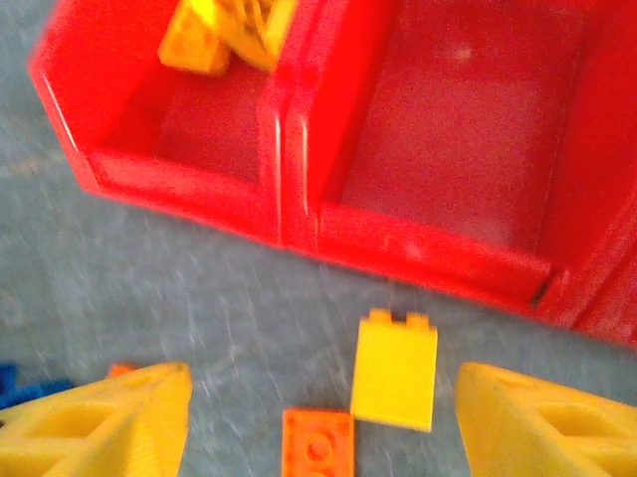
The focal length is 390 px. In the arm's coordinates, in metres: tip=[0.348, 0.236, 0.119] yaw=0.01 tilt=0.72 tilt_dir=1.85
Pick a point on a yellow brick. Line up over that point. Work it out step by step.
Yellow brick: at (395, 370)
Going straight down, the gripper lands at: (362, 360)
Gap right in the image ~ 0.014 m
Gap up in the image ~ -0.004 m
Image right, in the arm's axes = (cos(yaw), sin(yaw)) = (cos(0.01), sin(0.01)) = (1.000, 0.010)
Image up, in the arm's axes = (-sin(yaw), cos(yaw)) = (-0.010, 1.000)
Move = gap right * image right + gap up * image up = 0.014 * (1.000, 0.010) + (-0.004) * (-0.010, 1.000) = (0.014, -0.004) m
Goal = tip + move = (0.348, 0.236) + (0.014, -0.004) = (0.362, 0.232) m
Length of the move = sqrt(0.014**2 + (-0.004)**2) = 0.015 m
Already lined up (within 0.02 m)? 0.015 < 0.02, so yes
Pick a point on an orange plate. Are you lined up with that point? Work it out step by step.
Orange plate: at (318, 447)
Going straight down, the gripper lands at: (362, 360)
Gap right in the image ~ -0.023 m
Gap up in the image ~ -0.040 m
Image right, in the arm's axes = (cos(yaw), sin(yaw)) = (cos(0.01), sin(0.01)) = (1.000, 0.010)
Image up, in the arm's axes = (-sin(yaw), cos(yaw)) = (-0.010, 1.000)
Move = gap right * image right + gap up * image up = -0.023 * (1.000, 0.010) + (-0.040) * (-0.010, 1.000) = (-0.023, -0.040) m
Goal = tip + move = (0.348, 0.236) + (-0.023, -0.040) = (0.325, 0.196) m
Length of the move = sqrt((-0.023)**2 + (-0.040)**2) = 0.046 m
Lined up (within 0.02 m)? 0.046 >= 0.02, so no
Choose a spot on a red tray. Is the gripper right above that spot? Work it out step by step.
Red tray: at (299, 214)
Going straight down, the gripper lands at: (362, 360)
Gap right in the image ~ -0.022 m
Gap up in the image ~ 0.058 m
Image right, in the arm's axes = (cos(yaw), sin(yaw)) = (cos(0.01), sin(0.01)) = (1.000, 0.010)
Image up, in the arm's axes = (-sin(yaw), cos(yaw)) = (-0.010, 1.000)
Move = gap right * image right + gap up * image up = -0.022 * (1.000, 0.010) + 0.058 * (-0.010, 1.000) = (-0.023, 0.058) m
Goal = tip + move = (0.348, 0.236) + (-0.023, 0.058) = (0.325, 0.294) m
Length of the move = sqrt((-0.023)**2 + 0.058**2) = 0.062 m
Lined up (within 0.02 m)? 0.062 >= 0.02, so no
